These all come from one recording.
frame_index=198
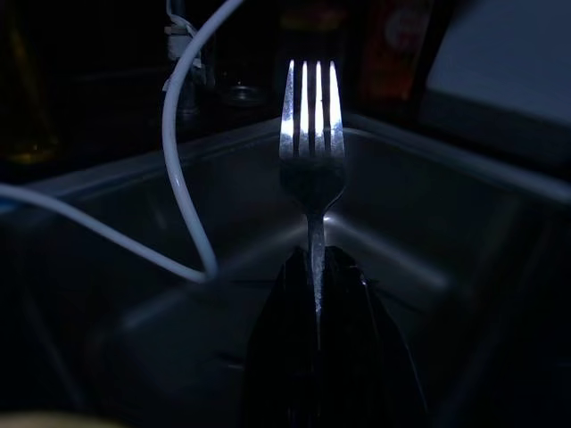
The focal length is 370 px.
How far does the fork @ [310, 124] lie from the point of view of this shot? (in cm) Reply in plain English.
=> Estimated at 13.1 cm.
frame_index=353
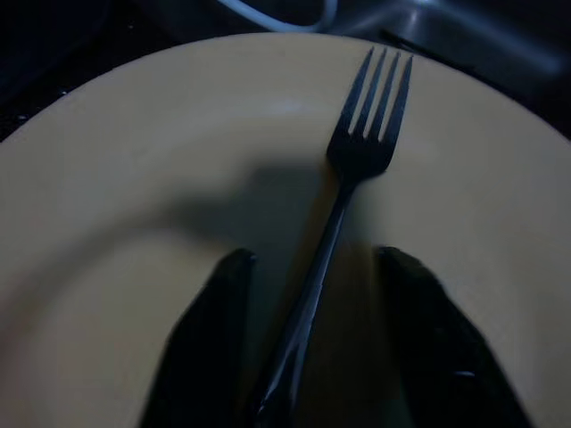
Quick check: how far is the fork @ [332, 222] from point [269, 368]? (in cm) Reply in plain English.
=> roughly 4.7 cm
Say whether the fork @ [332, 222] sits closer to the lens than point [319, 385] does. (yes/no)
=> no
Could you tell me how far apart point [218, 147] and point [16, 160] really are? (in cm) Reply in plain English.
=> 6.2 cm
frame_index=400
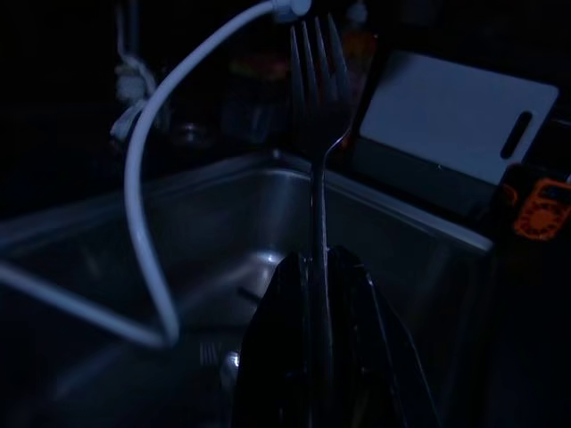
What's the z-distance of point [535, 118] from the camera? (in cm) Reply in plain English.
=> Roughly 60.1 cm from the viewpoint.
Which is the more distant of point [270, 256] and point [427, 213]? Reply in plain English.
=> That would be point [270, 256].
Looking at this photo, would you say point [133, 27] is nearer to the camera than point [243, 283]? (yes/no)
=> yes
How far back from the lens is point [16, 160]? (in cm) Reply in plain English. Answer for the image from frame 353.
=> Somewhere near 10.9 cm.
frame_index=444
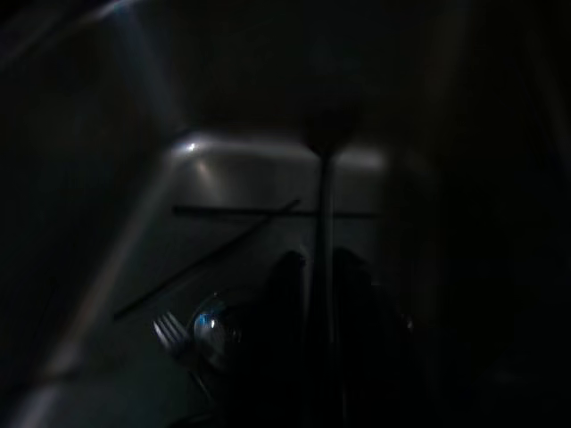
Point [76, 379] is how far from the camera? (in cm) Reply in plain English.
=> 30.3 cm.
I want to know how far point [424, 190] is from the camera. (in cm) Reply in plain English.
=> Estimated at 36.9 cm.
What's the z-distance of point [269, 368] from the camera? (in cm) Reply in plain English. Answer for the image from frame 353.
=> Looks like 8.5 cm.
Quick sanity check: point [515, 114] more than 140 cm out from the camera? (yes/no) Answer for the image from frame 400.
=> no
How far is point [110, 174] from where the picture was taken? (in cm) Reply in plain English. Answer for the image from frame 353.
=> Estimated at 11.6 cm.
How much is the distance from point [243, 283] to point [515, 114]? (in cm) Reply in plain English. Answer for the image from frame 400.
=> Approximately 54.3 cm.
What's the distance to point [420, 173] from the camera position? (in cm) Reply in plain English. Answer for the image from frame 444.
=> About 37.6 cm from the camera.
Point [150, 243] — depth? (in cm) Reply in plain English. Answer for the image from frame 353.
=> Maybe 10.9 cm.
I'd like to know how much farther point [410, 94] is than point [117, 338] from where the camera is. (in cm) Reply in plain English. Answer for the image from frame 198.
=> 27.9 cm farther.
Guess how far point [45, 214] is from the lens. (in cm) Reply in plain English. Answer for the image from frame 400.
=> Roughly 34.6 cm.
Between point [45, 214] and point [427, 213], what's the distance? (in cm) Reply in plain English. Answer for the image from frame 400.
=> roughly 48.1 cm
